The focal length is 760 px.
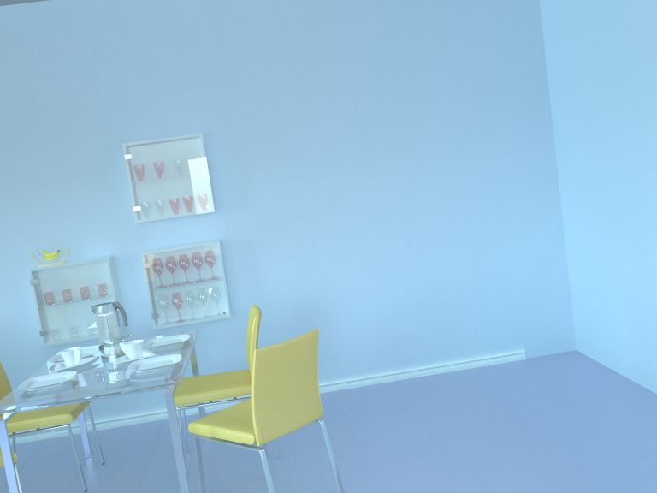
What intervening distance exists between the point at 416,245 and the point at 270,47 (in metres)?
1.46

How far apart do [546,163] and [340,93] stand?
134 centimetres

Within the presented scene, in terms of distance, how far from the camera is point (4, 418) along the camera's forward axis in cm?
283

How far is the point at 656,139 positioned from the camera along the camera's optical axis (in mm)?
3438

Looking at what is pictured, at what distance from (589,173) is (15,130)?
325 cm

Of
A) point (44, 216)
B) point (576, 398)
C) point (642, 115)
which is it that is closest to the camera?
point (642, 115)

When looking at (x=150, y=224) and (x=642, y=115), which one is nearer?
(x=642, y=115)

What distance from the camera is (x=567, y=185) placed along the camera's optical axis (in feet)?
15.0

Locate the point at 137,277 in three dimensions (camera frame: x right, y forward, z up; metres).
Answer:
(-1.13, 4.48, -0.19)

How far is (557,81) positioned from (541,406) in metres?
1.93

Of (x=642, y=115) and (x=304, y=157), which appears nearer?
(x=642, y=115)

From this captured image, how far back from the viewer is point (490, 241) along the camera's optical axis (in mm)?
4700

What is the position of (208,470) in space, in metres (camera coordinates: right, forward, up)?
(-0.57, 3.56, -1.06)

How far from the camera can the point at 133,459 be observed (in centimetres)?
387

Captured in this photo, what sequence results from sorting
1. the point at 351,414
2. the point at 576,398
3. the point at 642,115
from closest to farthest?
1. the point at 642,115
2. the point at 576,398
3. the point at 351,414

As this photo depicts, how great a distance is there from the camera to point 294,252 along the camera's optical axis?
457 cm

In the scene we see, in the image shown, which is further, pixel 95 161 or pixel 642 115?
pixel 95 161

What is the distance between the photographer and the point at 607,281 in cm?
418

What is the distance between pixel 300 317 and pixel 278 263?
361mm

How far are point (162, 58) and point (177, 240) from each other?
1056mm

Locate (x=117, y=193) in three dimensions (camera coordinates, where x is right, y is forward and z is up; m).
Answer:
(-1.23, 4.43, 0.31)

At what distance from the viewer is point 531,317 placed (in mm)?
4761

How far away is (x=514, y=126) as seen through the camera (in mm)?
4668
